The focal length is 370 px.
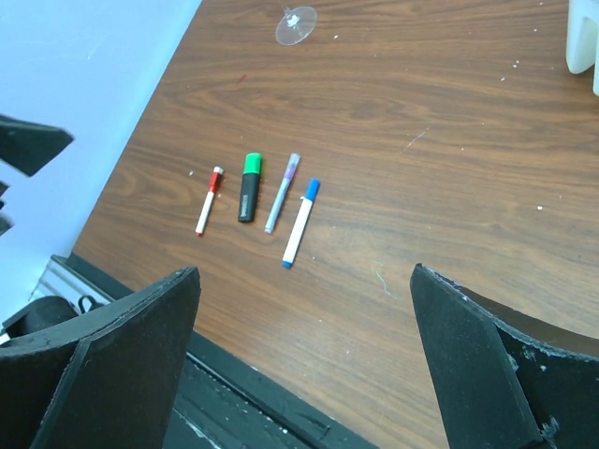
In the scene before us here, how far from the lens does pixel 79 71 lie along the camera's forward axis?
670 mm

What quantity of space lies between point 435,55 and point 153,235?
1.668ft

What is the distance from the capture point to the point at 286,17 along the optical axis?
63.5 centimetres

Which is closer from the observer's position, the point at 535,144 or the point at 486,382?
the point at 486,382

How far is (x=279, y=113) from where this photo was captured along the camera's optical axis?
57.5 centimetres

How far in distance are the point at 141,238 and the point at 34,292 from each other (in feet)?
0.959

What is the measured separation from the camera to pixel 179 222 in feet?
1.970

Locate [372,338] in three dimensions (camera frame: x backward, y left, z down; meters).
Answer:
(-0.403, -0.071, 0.118)

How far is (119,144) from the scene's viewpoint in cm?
77.0

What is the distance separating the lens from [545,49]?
1.367 feet

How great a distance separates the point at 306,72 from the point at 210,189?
0.783 feet

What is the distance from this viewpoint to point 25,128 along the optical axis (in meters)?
0.287

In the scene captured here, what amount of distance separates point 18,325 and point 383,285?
0.448 m

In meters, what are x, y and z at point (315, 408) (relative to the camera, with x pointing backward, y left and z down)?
(-0.406, -0.010, 0.197)

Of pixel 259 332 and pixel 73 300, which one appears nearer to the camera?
pixel 259 332

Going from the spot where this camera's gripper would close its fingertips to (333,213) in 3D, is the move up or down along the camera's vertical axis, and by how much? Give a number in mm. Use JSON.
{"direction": "up", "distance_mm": 39}

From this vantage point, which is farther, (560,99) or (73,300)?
(73,300)

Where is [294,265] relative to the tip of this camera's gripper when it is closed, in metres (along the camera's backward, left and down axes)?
(-0.327, 0.015, 0.027)

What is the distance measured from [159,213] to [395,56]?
449 millimetres

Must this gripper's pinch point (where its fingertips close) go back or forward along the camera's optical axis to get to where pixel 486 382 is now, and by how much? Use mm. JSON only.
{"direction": "back", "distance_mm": 62}

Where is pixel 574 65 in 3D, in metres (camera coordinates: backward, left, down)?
(-0.370, -0.272, -0.168)

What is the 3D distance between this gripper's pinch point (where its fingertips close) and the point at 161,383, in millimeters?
64

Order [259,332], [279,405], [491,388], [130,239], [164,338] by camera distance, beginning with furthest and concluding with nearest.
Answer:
[130,239] → [259,332] → [279,405] → [164,338] → [491,388]

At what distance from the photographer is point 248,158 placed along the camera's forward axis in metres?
0.549

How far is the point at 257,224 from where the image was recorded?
0.525m

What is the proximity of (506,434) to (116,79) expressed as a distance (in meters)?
0.850

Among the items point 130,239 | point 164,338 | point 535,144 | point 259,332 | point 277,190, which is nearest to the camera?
point 164,338
